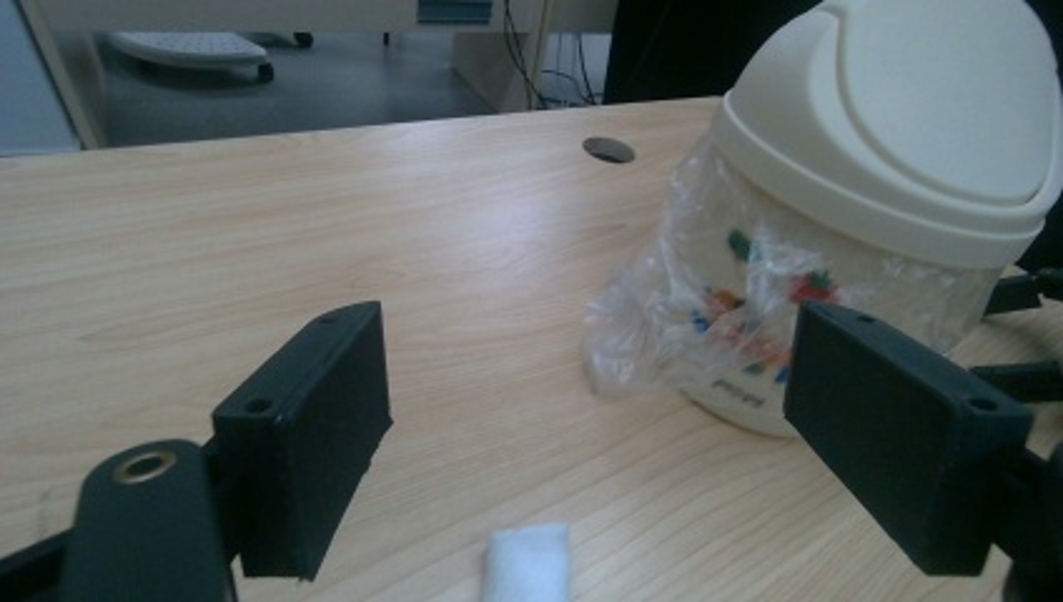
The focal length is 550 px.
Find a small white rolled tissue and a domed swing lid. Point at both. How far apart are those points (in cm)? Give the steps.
Small white rolled tissue: at (527, 568), depth ≈ 20.0 cm
Domed swing lid: at (878, 164), depth ≈ 18.8 cm
Difference across the image ≈ 19.0 cm
Depth difference = 20.0 − 18.8 = 1.2 cm
Distance = √(difference across the image² + depth difference²) = √(19.0² + 1.2²) = 19.0 cm
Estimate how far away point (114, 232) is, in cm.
31.2
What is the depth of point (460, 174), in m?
0.422
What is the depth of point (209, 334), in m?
0.270
